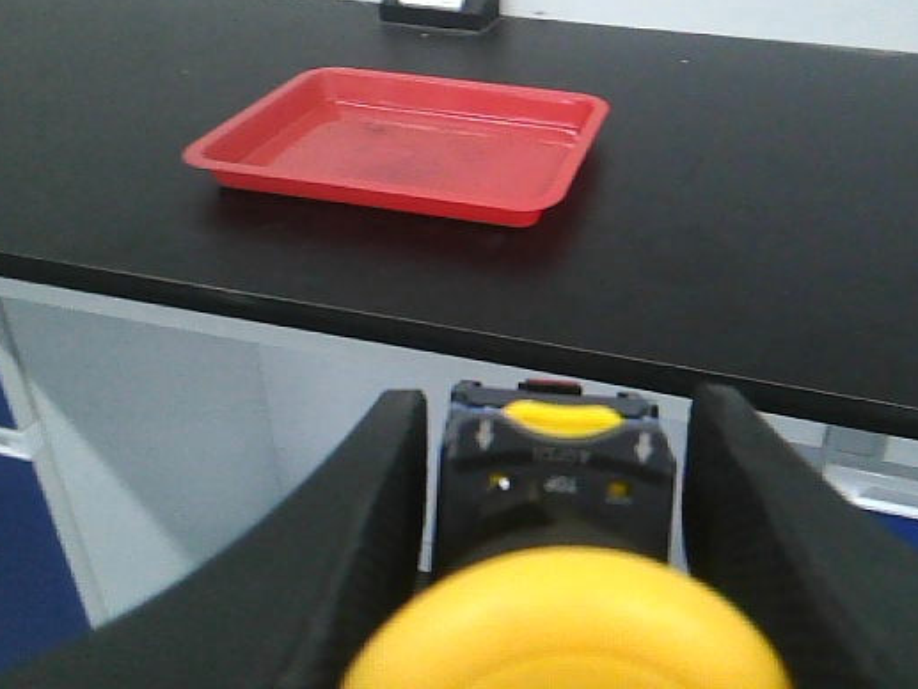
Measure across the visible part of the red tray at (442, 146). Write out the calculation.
Real span ≈ 33.0 cm
Opposite edges: (227, 121), (579, 163)
Span in the image = sqrt((579 - 227)^2 + (163 - 121)^2) = 354 px
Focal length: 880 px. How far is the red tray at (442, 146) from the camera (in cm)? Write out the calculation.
Depth = focal length * real span / span in the image = 880 * 33.0 / 354 = 82.0 cm
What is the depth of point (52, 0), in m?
1.252
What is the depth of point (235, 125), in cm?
80.6
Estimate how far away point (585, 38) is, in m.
1.174
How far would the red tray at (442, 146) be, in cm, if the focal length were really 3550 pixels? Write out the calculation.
Depth = focal length * real span / span in the image = 3550 * 33.0 / 354 = 330.9 cm
